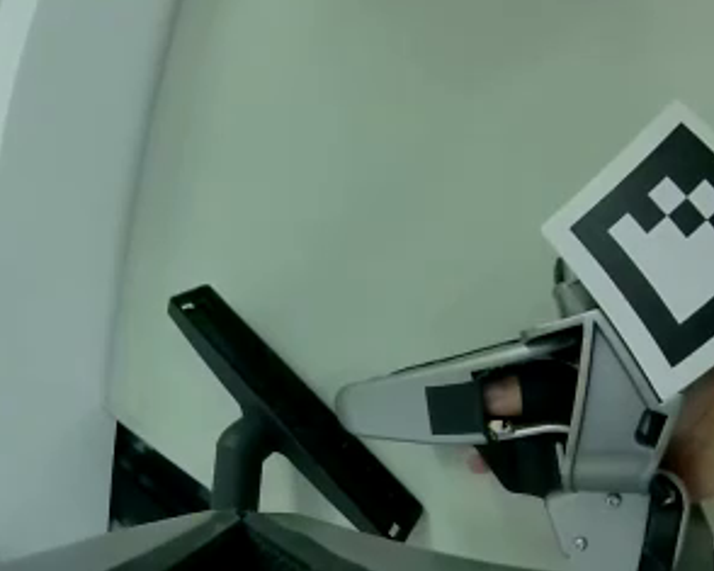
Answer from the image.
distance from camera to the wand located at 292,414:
26.9 centimeters
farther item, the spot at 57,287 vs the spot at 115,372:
the spot at 115,372
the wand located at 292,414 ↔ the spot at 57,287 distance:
31.3 centimeters
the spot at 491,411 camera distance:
15.0 centimeters
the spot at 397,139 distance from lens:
29.4 centimeters
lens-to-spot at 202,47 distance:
37.6 centimeters
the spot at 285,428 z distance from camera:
25.7 centimeters
